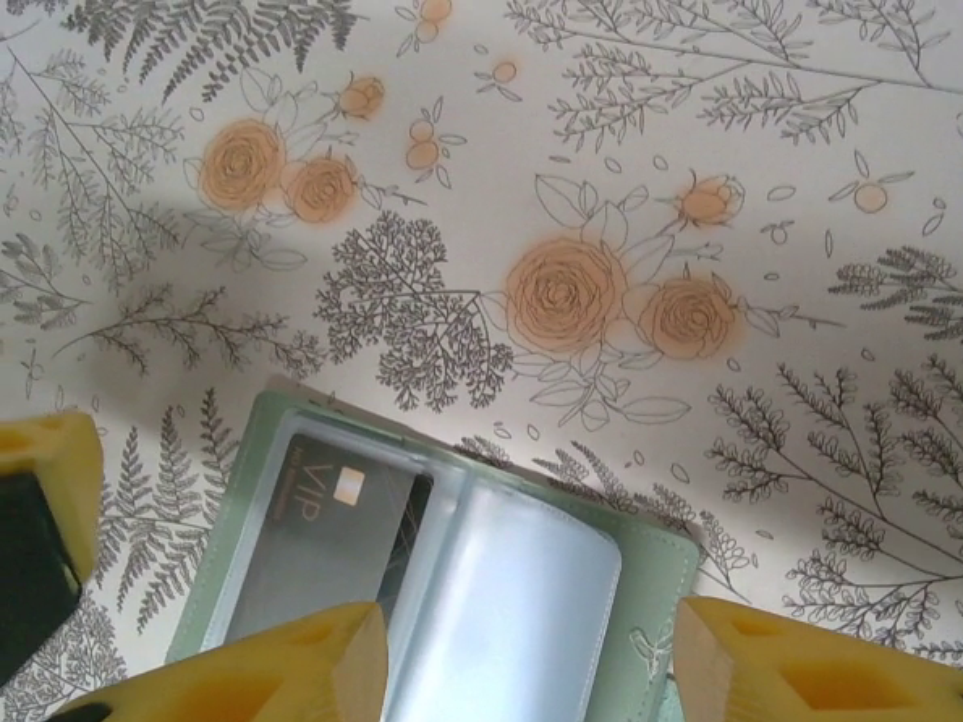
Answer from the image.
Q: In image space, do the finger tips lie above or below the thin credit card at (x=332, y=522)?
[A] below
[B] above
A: A
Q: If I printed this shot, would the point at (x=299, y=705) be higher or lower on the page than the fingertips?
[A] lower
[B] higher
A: A
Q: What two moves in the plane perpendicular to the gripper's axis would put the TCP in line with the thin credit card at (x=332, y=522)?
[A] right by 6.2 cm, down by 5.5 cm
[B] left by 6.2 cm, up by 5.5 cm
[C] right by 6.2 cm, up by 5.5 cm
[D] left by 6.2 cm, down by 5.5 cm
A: D
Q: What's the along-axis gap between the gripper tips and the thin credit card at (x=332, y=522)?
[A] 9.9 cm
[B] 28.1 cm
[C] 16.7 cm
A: A
